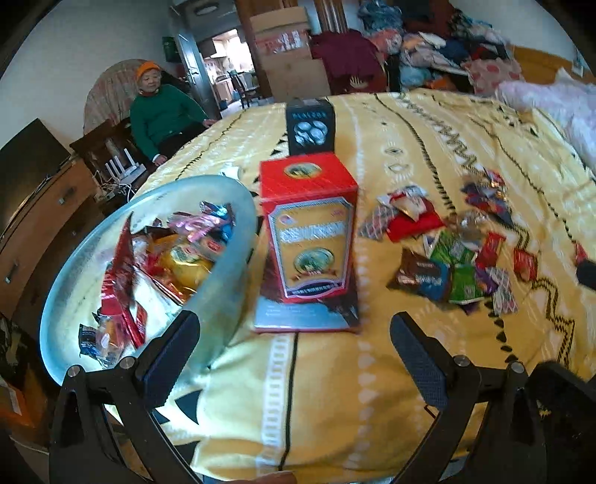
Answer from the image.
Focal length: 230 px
is point [284, 399] behind point [406, 135] depth-wise
(yes/no) no
What's the 3D distance point [352, 285] to point [284, 399]? [centimeters] roughly 15.3cm
Could you check if point [182, 238] is closer to the camera than 13cm? (yes/no) no
Say the depth of point [338, 308]. [centimeters] roughly 25.0cm
